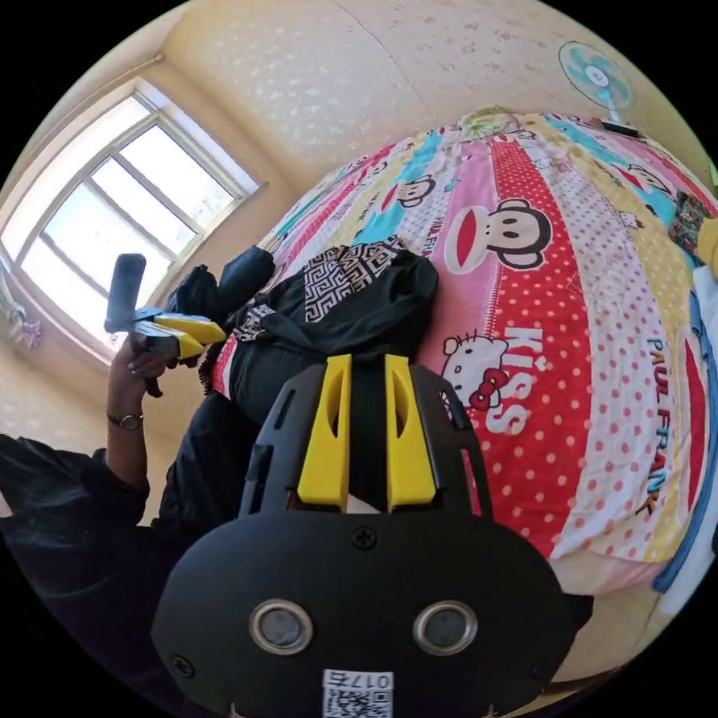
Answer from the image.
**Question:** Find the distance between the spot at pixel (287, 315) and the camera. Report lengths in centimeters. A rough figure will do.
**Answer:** approximately 42 cm

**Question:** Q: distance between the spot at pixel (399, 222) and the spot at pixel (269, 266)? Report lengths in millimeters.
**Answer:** approximately 427 mm

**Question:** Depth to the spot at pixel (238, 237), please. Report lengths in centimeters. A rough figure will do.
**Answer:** approximately 132 cm

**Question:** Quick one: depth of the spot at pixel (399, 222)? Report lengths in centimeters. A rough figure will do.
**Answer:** approximately 42 cm

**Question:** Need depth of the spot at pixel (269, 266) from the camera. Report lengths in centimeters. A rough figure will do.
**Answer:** approximately 64 cm

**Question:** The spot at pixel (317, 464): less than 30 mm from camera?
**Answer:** no

